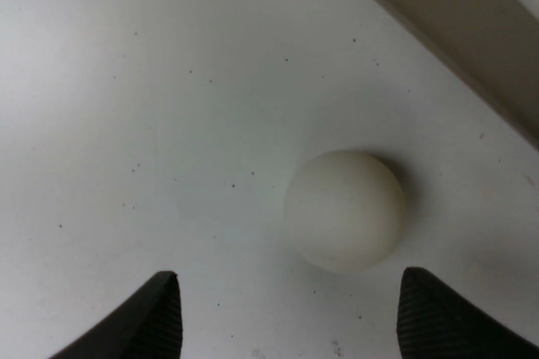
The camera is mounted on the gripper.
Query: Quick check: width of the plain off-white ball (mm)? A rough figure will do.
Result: About 38 millimetres
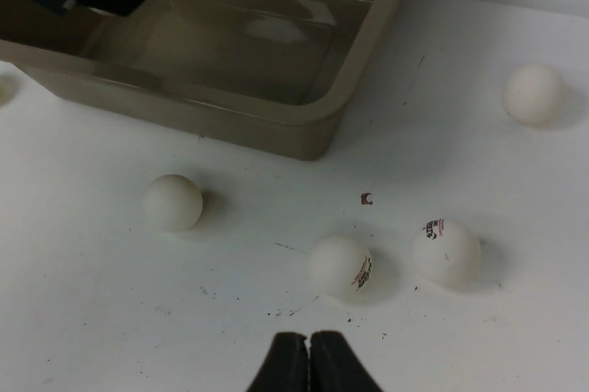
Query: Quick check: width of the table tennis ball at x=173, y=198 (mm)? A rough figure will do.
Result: About 39 millimetres
